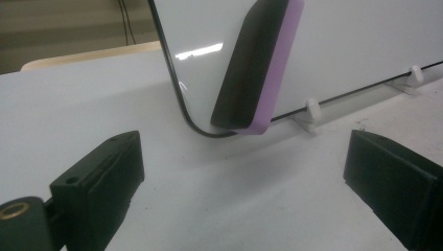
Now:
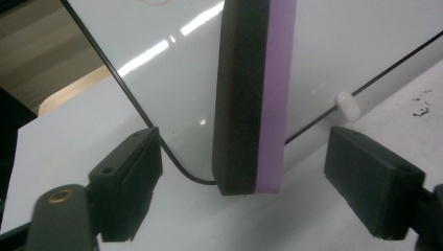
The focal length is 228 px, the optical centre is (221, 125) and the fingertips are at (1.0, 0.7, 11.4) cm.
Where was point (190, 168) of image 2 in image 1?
[194, 117]
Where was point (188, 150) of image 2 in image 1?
[196, 102]
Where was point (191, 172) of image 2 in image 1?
[194, 120]
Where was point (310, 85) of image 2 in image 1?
[292, 86]
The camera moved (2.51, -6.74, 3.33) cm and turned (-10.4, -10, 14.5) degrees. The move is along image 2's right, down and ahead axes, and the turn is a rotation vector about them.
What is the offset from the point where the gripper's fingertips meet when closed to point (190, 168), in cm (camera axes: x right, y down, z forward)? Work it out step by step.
Match in image 1: (194, 117)
Lens distortion: small
Corrected for the turn = (194, 117) rotated by (10.4, 10, -14.5) degrees = (227, 77)
Parallax in y = 77 - 168 = -91 px
Pixels from centre = 77 - 125 = -48 px
Depth = (focal length * move down - pixels from centre * move ahead) / parallax = (228 * (-6.74) - (-48) * 3.33) / (-91) = (-1536.72 - (-159.84)) / (-91) = -1376.88 / (-91) = 15.1 cm
Right of the camera = (x - centre x) * depth / focal length = (190 - 221) * 15.1 / 228 = -2.1 cm
Down from the camera = (y - centre y) * depth / focal length = (168 - 125) * 15.1 / 228 = 2.8 cm
From the fingertips = (right, down, depth) - fingertips = (-2.1, 2.8, 15.1) - (1.0, 0.7, 11.4) = (-3.1, 2.1, 3.7) cm
If I closed now, would that point be between the fingertips? no
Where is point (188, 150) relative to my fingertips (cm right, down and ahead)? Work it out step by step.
Match in image 1: (196, 102)
Lens distortion: small
Corrected for the turn = (196, 102) rotated by (10.4, 10, -14.5) degrees = (225, 62)
Parallax in y = 62 - 150 = -88 px
Pixels from centre = 62 - 125 = -63 px
Depth = (focal length * move down - pixels from centre * move ahead) / parallax = (228 * (-6.74) - (-63) * 3.33) / (-88) = (-1536.72 - (-209.79)) / (-88) = -1326.93 / (-88) = 15.1 cm
Right of the camera = (x - centre x) * depth / focal length = (188 - 221) * 15.1 / 228 = -2.2 cm
Down from the camera = (y - centre y) * depth / focal length = (150 - 125) * 15.1 / 228 = 1.7 cm
From the fingertips = (right, down, depth) - fingertips = (-2.2, 1.7, 15.1) - (1.0, 0.7, 11.4) = (-3.2, 1.0, 3.7) cm
If I closed now, would that point be between the fingertips? no
